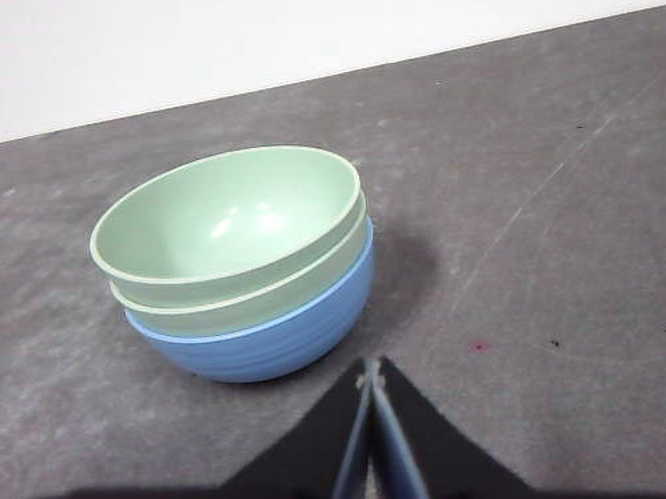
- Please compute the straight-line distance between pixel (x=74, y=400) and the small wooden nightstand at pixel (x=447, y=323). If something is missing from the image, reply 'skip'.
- skip
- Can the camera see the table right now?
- Yes.
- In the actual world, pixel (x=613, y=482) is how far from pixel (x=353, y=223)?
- About 15.4 centimetres.
